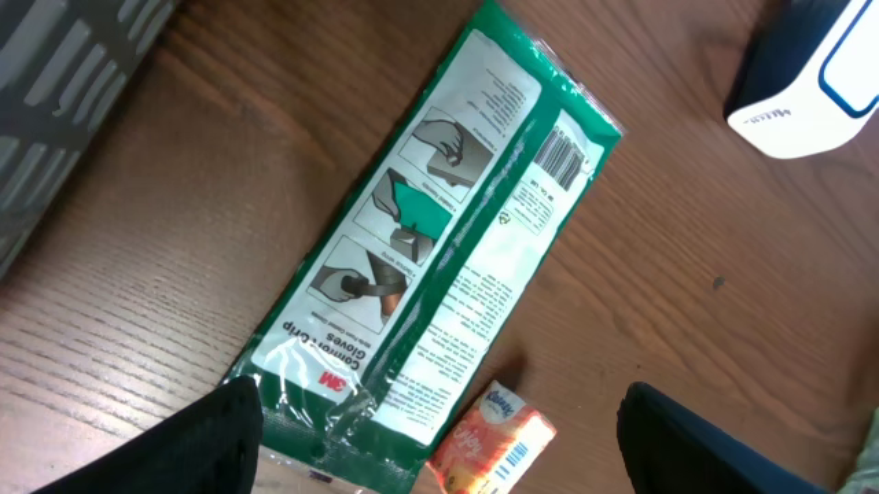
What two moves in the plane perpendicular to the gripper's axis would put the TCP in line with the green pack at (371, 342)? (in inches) 1.7 inches left, 3.8 inches down.
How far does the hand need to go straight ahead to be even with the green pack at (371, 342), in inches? Approx. 5.7 inches.
